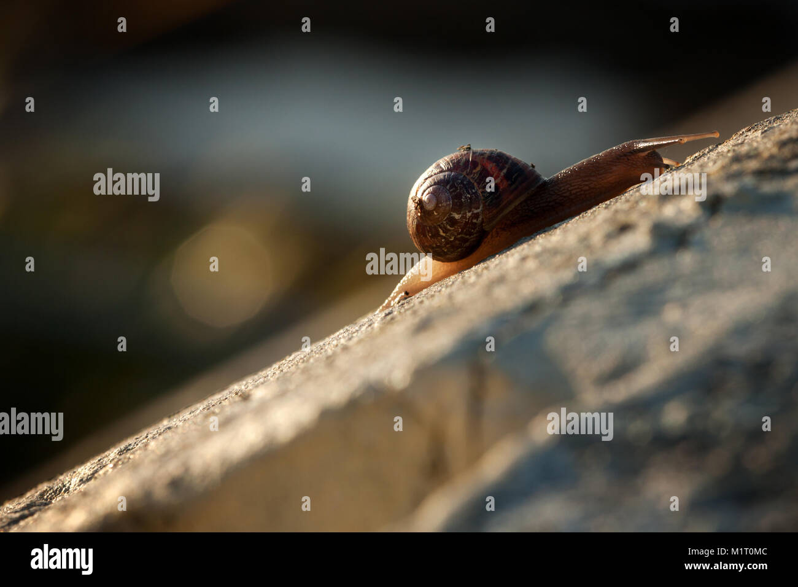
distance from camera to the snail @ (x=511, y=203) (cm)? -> 13 centimetres.
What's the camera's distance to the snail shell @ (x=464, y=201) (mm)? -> 125 millimetres.
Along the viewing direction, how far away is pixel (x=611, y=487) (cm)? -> 6 centimetres.
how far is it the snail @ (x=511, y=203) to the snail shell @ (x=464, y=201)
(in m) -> 0.01 metres.
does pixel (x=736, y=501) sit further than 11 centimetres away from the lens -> Nope.
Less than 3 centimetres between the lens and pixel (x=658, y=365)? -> Nope.
